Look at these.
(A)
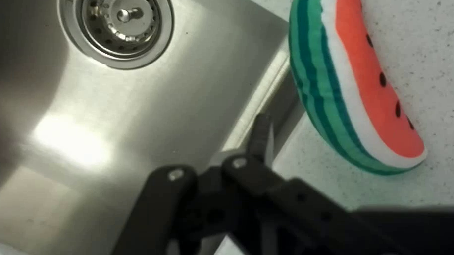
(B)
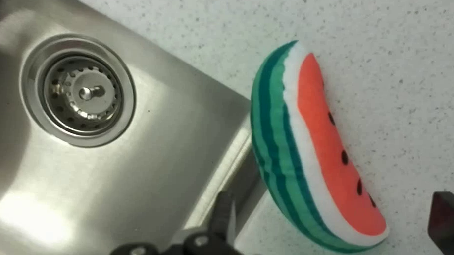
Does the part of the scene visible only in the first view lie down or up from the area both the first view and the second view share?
Down.

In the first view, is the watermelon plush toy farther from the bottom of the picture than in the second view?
Yes.

